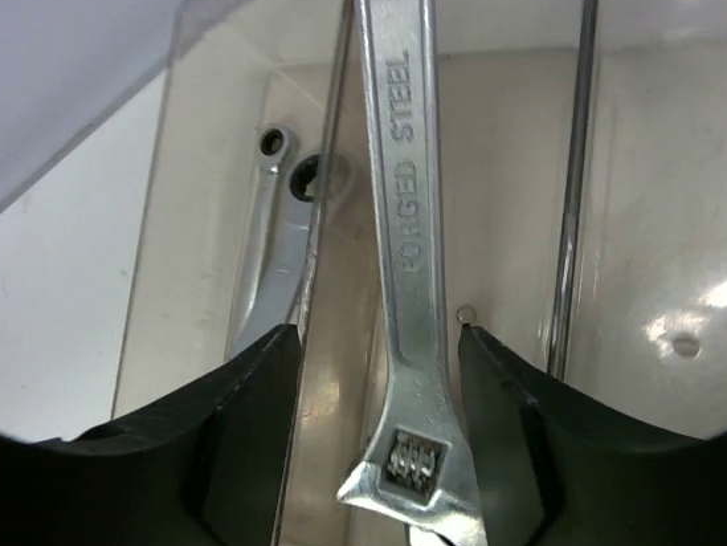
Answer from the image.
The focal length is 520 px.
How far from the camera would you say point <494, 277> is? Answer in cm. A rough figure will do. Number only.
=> 21
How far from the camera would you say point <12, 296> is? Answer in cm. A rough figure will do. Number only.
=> 33
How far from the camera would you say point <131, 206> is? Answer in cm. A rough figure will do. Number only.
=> 29
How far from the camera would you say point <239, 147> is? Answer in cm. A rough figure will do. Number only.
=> 26
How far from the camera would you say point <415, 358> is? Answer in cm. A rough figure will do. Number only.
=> 18
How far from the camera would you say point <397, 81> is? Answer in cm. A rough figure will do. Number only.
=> 17
